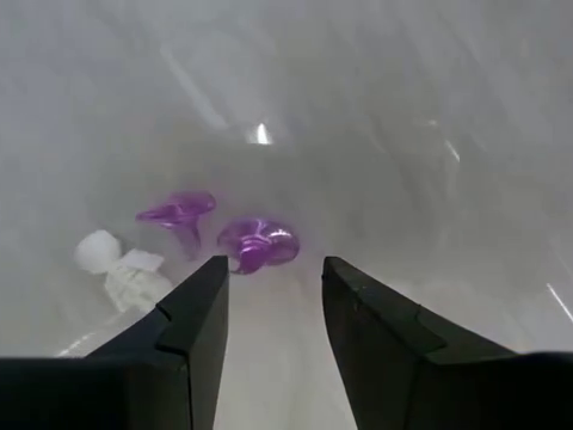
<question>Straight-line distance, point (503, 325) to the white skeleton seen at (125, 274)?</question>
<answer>Roughly 11.2 centimetres</answer>
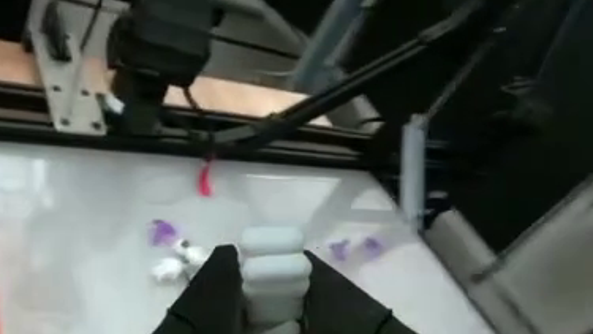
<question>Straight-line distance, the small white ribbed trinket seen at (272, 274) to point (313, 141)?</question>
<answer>Roughly 64.2 centimetres</answer>
